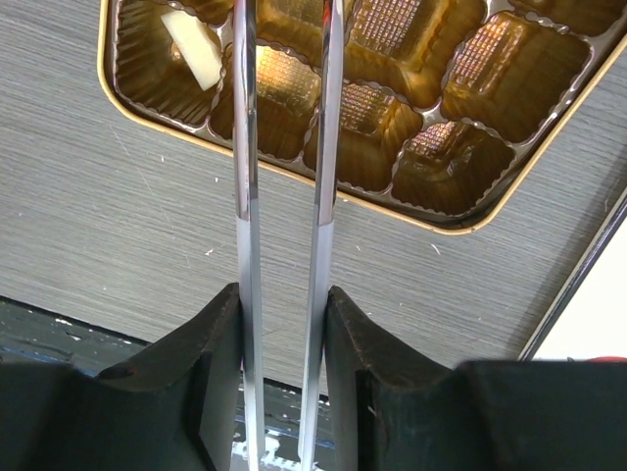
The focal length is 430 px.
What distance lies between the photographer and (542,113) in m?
0.172

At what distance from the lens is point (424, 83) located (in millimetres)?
177

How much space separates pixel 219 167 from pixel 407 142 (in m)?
0.117

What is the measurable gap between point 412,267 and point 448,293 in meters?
0.034

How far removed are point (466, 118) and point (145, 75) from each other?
138 mm

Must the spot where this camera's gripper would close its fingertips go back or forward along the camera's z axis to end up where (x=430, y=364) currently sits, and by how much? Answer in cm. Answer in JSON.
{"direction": "back", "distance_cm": 7.0}

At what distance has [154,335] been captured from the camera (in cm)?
34.5

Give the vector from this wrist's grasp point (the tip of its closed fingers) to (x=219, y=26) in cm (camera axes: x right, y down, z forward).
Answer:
(-2.9, -11.1, 3.3)

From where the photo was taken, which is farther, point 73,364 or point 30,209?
point 73,364

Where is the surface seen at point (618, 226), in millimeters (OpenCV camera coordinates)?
(164, -5, 236)

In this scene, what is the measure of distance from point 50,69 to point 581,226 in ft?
1.037

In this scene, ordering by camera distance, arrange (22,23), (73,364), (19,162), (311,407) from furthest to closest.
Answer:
1. (73,364)
2. (19,162)
3. (22,23)
4. (311,407)

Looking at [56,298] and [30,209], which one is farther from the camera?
[56,298]

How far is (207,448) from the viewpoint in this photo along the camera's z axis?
0.086 m

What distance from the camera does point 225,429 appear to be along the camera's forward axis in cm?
11.4

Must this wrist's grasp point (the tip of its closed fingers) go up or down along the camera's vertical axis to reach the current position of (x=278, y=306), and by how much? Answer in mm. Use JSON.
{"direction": "down", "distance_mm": 33}

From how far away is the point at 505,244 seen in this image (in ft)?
0.876

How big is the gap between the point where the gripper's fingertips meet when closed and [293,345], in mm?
201

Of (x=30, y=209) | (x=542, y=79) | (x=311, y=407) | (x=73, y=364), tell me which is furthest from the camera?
(x=73, y=364)

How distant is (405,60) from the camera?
0.629ft

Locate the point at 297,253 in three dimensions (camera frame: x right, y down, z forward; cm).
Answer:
(-1.1, 1.2, 28.5)

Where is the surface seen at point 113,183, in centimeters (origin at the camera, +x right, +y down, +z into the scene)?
(-12.8, -3.4, 26.5)

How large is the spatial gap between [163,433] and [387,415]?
0.103ft

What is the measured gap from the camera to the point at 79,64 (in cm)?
22.4

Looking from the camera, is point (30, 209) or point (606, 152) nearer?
point (606, 152)

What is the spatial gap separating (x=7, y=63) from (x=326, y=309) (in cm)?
23.0

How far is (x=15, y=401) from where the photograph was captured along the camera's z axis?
3.2 cm
